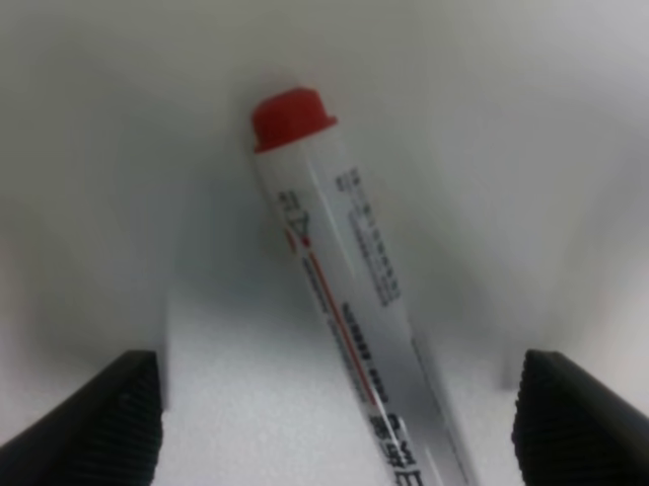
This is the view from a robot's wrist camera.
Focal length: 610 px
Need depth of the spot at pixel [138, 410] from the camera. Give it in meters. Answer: The spot at pixel [138, 410] sits about 0.108 meters away.
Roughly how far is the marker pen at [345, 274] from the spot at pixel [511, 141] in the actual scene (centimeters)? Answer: Somewhere around 4.2 centimeters.
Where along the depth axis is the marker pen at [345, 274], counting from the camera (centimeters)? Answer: The camera is 10.6 centimeters from the marker pen at [345, 274].
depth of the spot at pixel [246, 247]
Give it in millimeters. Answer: It's roughly 118 millimeters from the lens.
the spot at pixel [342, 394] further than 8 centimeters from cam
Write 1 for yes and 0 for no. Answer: 1
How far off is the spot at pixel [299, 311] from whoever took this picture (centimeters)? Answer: It's about 12.2 centimeters away.
